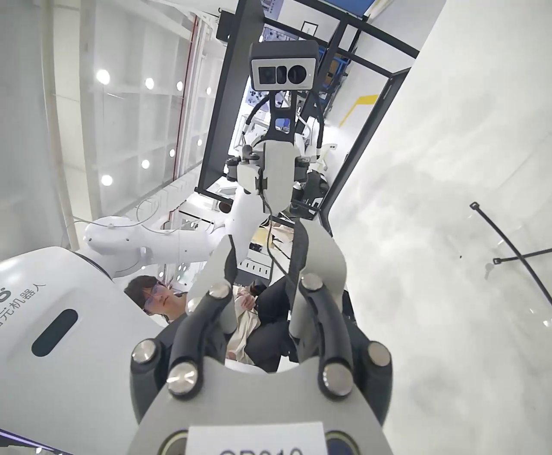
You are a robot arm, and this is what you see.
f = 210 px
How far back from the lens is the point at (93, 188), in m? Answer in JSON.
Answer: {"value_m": 2.310}
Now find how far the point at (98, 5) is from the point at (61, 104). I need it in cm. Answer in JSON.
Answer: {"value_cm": 93.4}
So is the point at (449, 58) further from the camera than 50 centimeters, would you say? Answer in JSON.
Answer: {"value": false}
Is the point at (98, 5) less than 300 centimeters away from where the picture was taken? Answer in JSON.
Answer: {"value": true}
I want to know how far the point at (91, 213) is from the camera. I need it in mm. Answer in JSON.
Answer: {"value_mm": 2369}
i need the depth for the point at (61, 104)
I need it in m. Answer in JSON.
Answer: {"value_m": 1.746}
